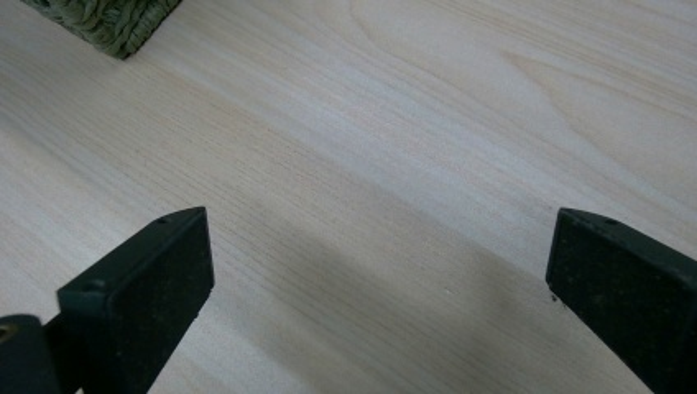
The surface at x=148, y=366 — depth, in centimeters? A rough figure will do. 6 cm
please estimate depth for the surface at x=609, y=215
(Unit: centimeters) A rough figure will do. 11 cm
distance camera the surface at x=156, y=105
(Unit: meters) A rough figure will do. 0.13 m
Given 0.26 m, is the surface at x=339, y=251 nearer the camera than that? yes
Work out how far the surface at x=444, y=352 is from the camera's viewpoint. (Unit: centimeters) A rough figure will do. 10 cm
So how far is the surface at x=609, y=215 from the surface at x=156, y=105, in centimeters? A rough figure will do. 16 cm
